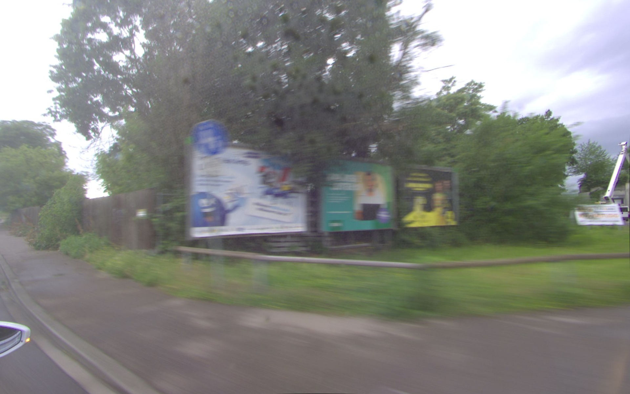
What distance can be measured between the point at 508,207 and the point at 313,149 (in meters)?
9.94

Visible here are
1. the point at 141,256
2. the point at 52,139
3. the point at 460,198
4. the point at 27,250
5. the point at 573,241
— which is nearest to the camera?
the point at 141,256

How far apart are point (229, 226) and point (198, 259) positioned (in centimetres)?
119

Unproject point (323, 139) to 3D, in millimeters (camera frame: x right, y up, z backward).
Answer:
(244, 1902, -9961)

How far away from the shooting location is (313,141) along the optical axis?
955 centimetres

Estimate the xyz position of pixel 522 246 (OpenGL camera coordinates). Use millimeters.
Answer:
(9106, -1842, -14161)

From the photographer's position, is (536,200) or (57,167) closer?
(536,200)

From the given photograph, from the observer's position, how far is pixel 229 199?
366 inches

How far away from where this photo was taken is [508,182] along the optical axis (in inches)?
681

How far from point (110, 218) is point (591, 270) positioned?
44.5ft

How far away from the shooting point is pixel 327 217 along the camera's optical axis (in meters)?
11.2

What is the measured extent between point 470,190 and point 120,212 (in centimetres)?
1472

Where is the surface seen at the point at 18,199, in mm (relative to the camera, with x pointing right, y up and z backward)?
(-28337, 305, -30717)

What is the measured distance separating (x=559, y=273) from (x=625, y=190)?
251 feet

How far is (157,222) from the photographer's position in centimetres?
839

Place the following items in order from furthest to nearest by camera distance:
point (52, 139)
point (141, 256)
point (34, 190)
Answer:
point (52, 139) > point (34, 190) > point (141, 256)

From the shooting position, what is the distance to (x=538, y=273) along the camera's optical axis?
6843mm

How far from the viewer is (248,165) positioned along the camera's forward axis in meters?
9.67

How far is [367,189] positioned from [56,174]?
3596 cm

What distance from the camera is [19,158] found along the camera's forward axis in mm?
32765

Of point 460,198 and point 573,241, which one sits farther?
point 460,198

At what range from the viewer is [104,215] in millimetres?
11634

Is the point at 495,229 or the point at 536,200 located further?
the point at 495,229
